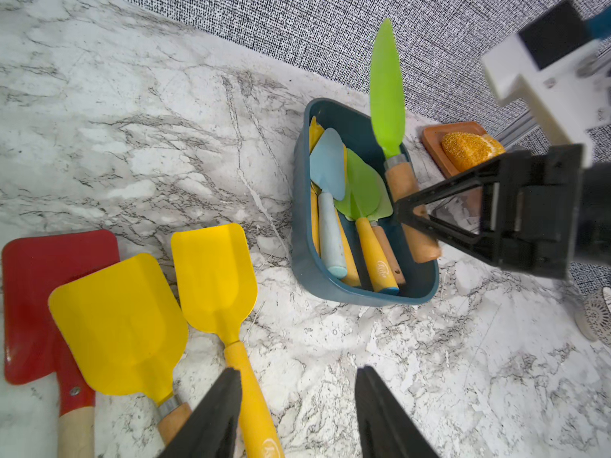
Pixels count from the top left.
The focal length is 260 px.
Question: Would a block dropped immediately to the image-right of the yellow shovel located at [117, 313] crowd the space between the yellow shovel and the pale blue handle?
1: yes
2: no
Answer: 1

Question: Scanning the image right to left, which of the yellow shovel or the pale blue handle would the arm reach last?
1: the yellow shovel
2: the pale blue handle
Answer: 1

